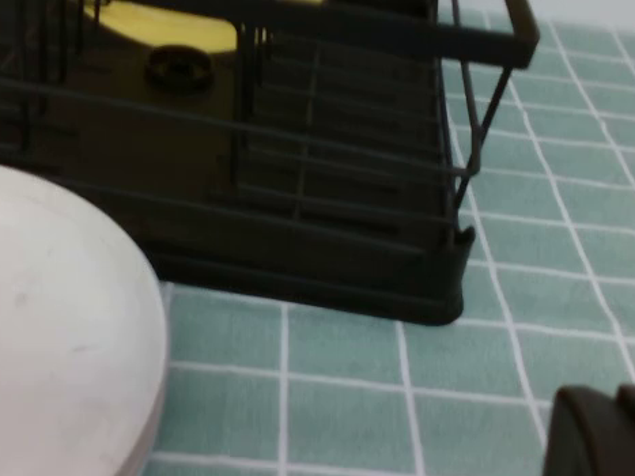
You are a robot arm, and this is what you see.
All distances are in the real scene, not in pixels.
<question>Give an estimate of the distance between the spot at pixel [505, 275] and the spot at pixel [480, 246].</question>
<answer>~2 cm</answer>
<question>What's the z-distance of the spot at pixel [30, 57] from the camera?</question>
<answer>~43 cm</answer>
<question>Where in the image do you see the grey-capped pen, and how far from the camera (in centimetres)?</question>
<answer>No grey-capped pen in view, so I can't say.</answer>
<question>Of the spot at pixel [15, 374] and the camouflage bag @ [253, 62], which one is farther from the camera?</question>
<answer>I'd need a view that shows the camouflage bag, and this one doesn't.</answer>
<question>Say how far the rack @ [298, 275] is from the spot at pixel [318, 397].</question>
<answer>~6 cm</answer>
